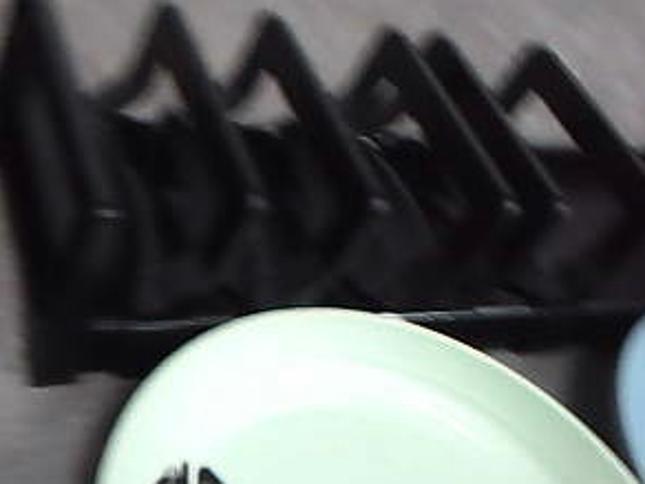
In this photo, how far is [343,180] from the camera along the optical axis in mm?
337

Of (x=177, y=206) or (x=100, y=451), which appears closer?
(x=100, y=451)

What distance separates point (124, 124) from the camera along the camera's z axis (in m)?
0.38

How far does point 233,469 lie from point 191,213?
0.315ft

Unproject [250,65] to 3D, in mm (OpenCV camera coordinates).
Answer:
(-28, -68, 388)

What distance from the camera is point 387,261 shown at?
0.39 metres

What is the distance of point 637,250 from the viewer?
0.41m

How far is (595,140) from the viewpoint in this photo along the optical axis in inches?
16.79

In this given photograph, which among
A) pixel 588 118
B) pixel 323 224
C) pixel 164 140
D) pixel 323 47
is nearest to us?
pixel 323 224

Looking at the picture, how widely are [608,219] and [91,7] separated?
25.5cm

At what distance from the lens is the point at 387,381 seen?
36.7 cm

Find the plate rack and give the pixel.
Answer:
(394, 200)

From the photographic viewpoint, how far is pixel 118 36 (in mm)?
474

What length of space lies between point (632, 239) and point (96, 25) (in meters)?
0.26

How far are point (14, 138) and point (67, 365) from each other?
94mm

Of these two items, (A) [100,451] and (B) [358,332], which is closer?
(A) [100,451]

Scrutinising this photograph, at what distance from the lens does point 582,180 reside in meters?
0.44

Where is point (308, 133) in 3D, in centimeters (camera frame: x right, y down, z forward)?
(-0.5, -3.8, 35.6)
